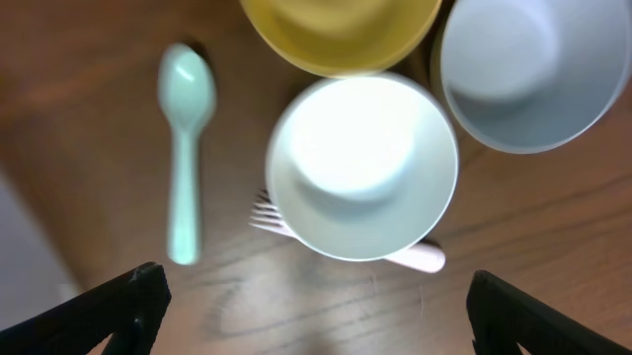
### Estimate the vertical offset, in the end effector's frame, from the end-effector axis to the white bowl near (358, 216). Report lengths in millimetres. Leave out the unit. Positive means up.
-60

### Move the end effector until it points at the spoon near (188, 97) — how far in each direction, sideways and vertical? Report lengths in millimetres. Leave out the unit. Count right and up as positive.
-87, 29

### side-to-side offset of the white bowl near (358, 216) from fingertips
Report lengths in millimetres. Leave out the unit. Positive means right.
34

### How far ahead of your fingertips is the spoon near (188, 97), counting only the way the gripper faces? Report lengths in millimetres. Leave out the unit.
150

